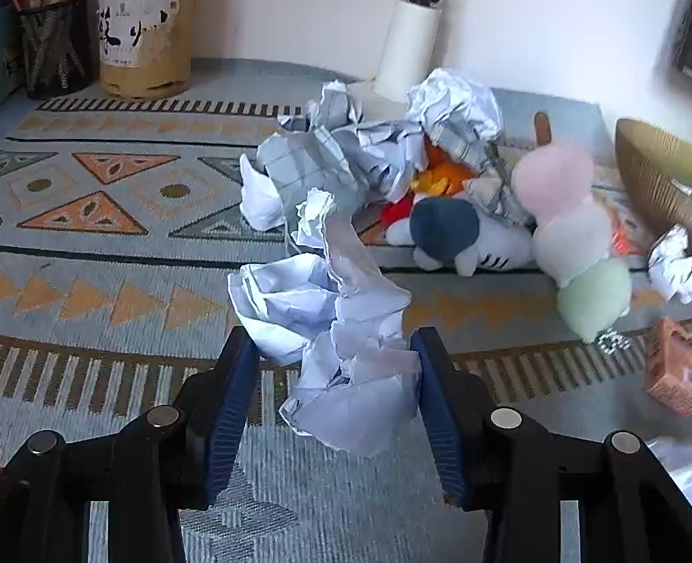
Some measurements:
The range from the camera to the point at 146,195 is 23.8 centimeters.
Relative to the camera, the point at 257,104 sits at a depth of 36.2 centimeters.
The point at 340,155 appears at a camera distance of 21.1 centimeters.
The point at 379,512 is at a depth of 13.7 centimeters.
